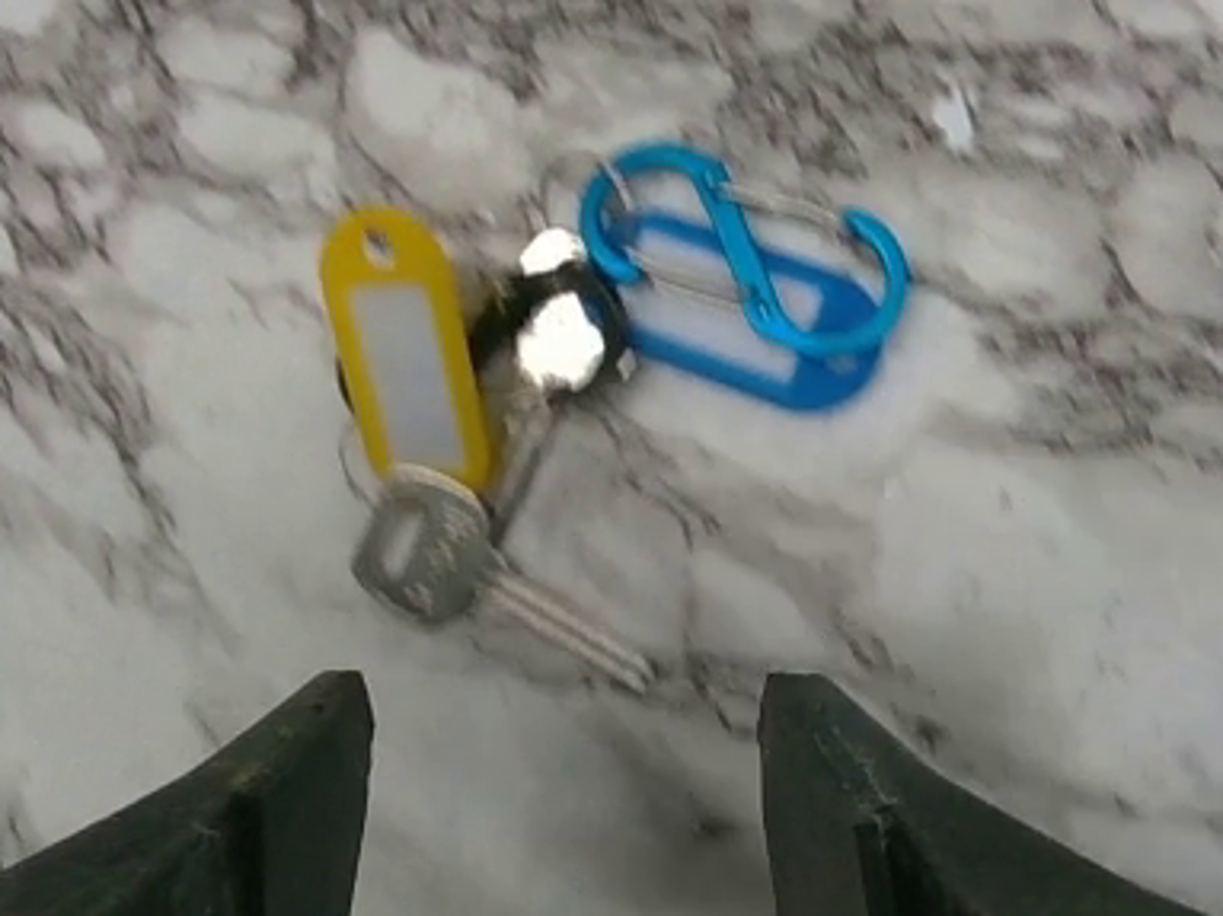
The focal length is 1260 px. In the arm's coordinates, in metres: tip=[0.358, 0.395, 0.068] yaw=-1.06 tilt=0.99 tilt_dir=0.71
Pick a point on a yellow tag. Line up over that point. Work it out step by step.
Yellow tag: pixel (384, 272)
Going straight down, the gripper lands at: (662, 681)
Error right in the image ≈ -0.036 m
Error up in the image ≈ 0.062 m
Image right, in the arm's axes = (cos(yaw), sin(yaw)) = (cos(-1.06), sin(-1.06)) = (0.489, -0.872)
Image up, in the arm's axes = (-sin(yaw), cos(yaw)) = (0.872, 0.489)
Move = error right × image right + error up × image up = -0.036 × (0.489, -0.872) + 0.062 × (0.872, 0.489) = (0.036, 0.062) m
New position = tip + move = (0.358, 0.395) + (0.036, 0.062) = (0.394, 0.457) m
Length of the move = √(0.036² + 0.062²) = 0.072 m
Lined up before the move (within 0.02 m)? 0.072 ≥ 0.02, so no
